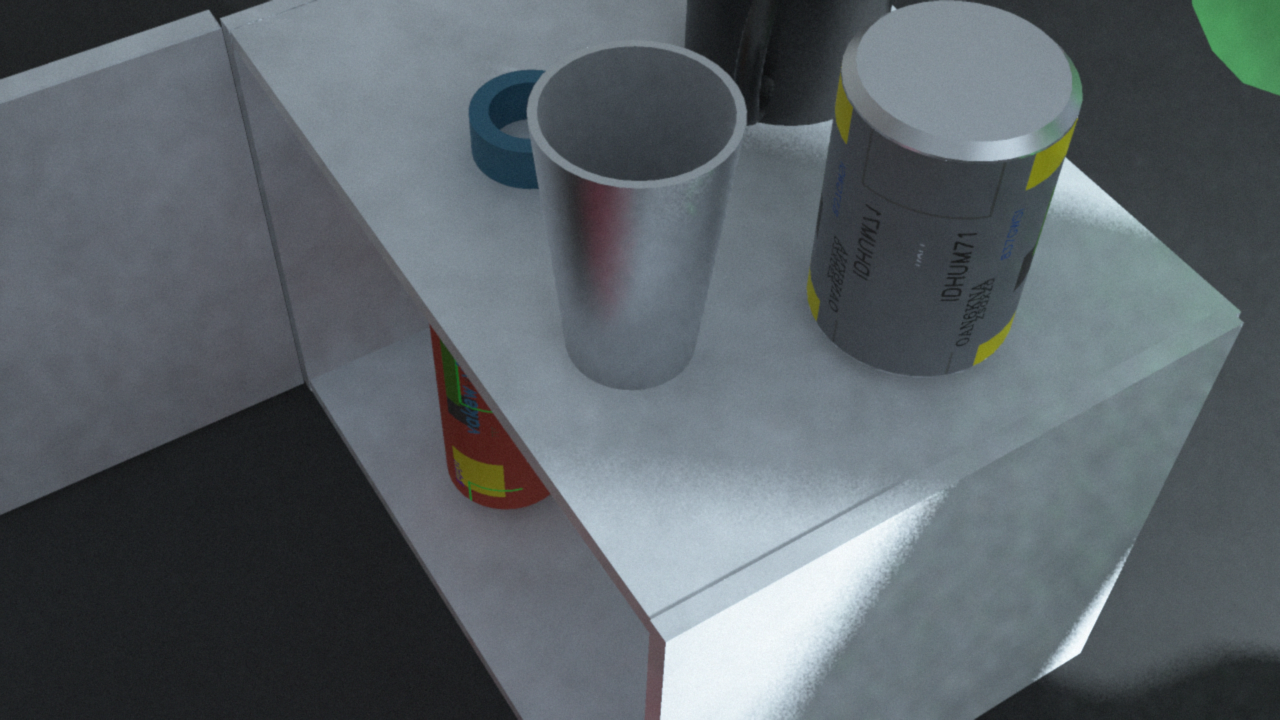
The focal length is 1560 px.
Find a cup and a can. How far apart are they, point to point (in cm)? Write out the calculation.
Cup: at (634, 230), depth ≈ 46.2 cm
Can: at (937, 184), depth ≈ 46.6 cm
Difference in the image plane ≈ 9.2 cm
Depth difference = 46.6 - 46.2 = 0.4 cm
Total distance = √(difference in the image plane² + depth difference²) = √(9.2² + 0.4²) = 9.2 cm
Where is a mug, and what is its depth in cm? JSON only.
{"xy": [790, 54], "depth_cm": 59.3}
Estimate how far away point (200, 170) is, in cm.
69.9
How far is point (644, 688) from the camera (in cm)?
72.1
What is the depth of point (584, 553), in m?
0.77
